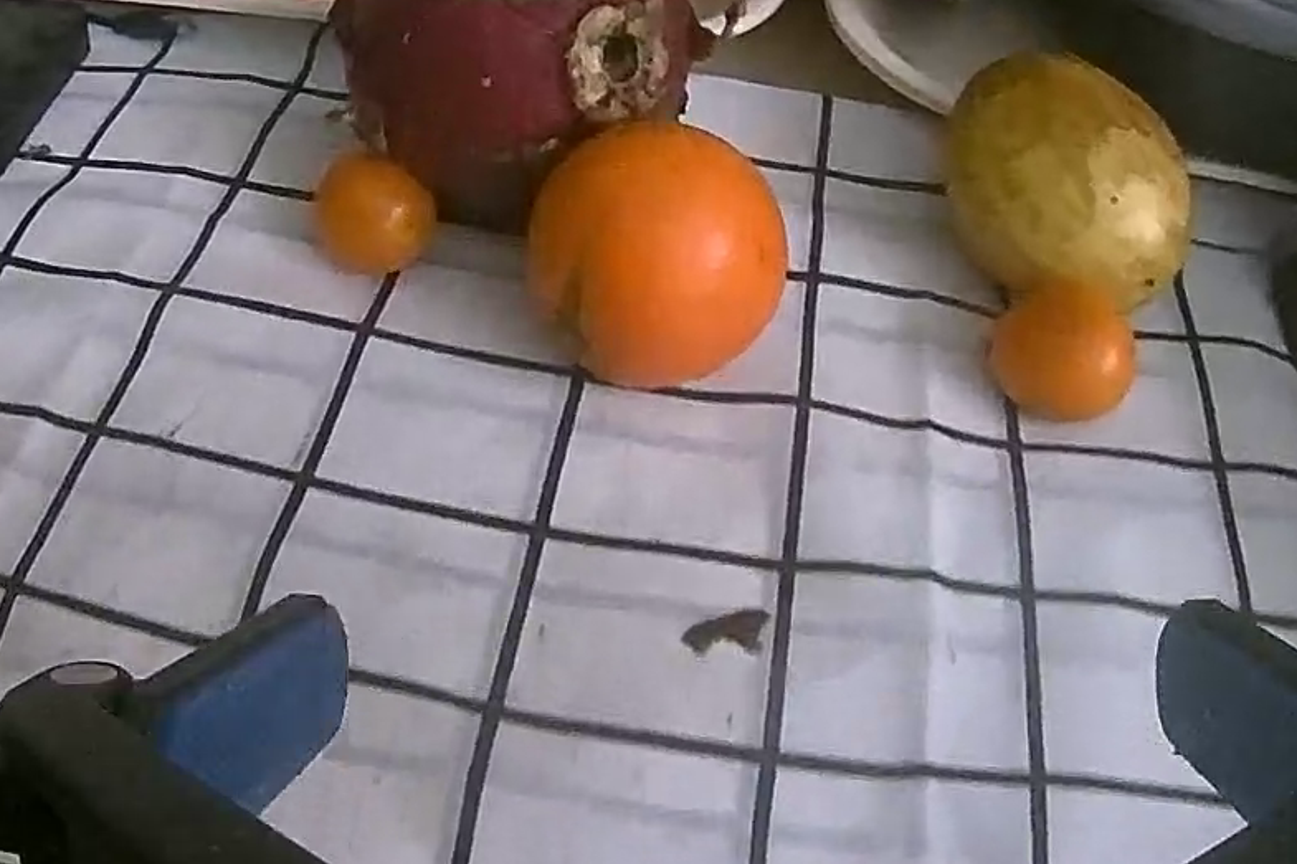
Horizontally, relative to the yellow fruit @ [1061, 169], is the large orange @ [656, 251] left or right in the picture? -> left
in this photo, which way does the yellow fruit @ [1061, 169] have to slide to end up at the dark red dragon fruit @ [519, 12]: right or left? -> left
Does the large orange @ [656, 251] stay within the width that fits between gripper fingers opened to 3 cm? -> No
